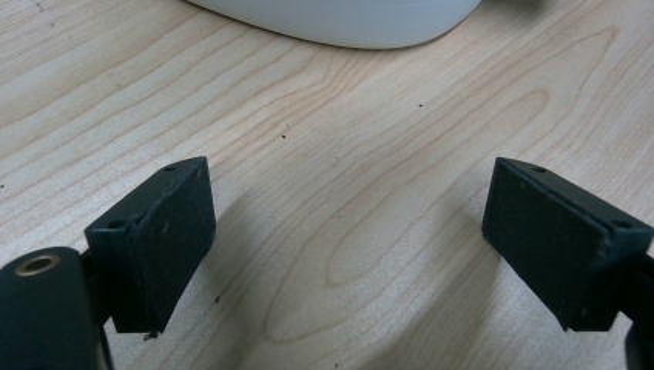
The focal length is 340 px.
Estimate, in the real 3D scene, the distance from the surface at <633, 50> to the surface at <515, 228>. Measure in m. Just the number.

0.111

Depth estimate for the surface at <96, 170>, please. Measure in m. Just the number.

0.106

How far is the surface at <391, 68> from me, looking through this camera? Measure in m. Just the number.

0.126

